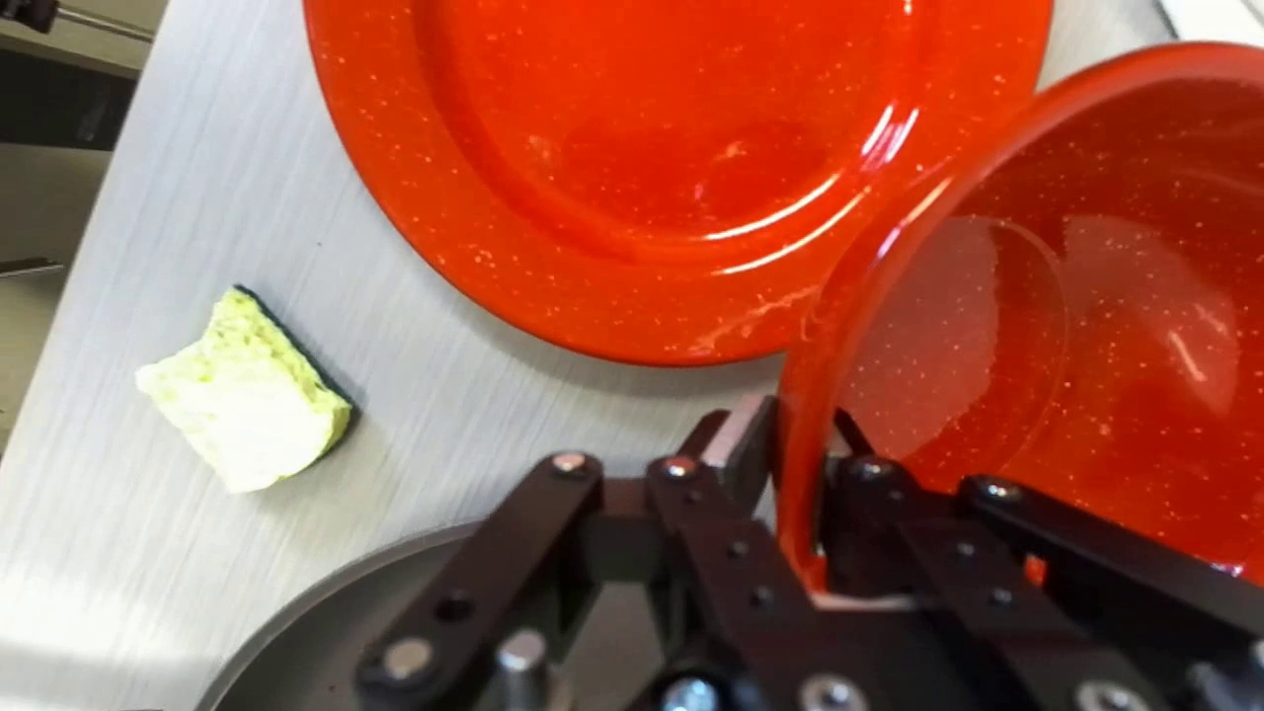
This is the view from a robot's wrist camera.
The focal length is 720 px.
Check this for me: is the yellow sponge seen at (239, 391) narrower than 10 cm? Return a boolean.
true
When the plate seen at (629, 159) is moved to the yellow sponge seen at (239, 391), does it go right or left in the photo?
left
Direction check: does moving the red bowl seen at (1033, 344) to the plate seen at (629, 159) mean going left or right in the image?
left
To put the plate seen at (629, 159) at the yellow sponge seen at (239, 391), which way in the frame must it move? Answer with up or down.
down
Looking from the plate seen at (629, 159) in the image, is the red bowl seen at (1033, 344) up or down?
down
